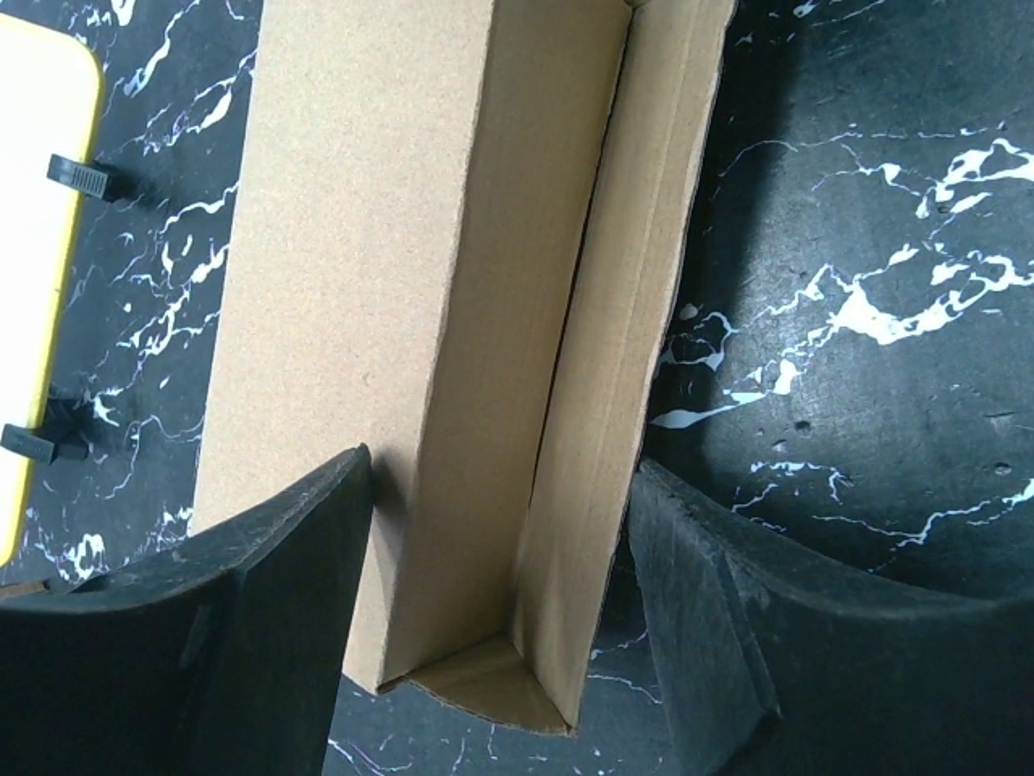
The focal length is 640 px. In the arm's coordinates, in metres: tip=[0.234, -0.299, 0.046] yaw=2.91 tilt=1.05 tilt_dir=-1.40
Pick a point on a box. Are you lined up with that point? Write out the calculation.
Box: pixel (437, 306)
Going straight down, the gripper lands at: (537, 468)
Offset right in the picture ≈ -0.003 m
Offset up in the picture ≈ 0.037 m
Picture right, in the arm's axes = (cos(yaw), sin(yaw)) = (cos(2.91), sin(2.91)) = (-0.973, 0.230)
Picture up, in the arm's axes = (-sin(yaw), cos(yaw)) = (-0.230, -0.973)
Move = offset right × picture right + offset up × picture up = -0.003 × (-0.973, 0.230) + 0.037 × (-0.230, -0.973) = (-0.006, -0.037) m
Goal = tip + move = (0.234, -0.299) + (-0.006, -0.037) = (0.228, -0.336) m
Length of the move = √((-0.006)² + (-0.037)²) = 0.037 m
Lined up (within 0.02 m)? 0.037 ≥ 0.02, so no
